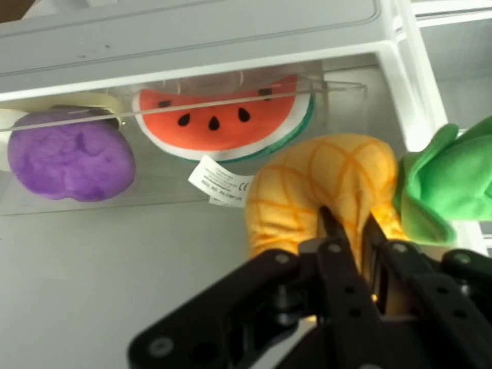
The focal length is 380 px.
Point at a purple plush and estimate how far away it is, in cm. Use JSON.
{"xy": [72, 158], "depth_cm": 26.0}
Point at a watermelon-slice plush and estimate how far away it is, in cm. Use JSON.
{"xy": [221, 125], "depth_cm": 27.2}
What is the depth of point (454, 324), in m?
0.084
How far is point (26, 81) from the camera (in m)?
0.227
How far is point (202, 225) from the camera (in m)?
0.317
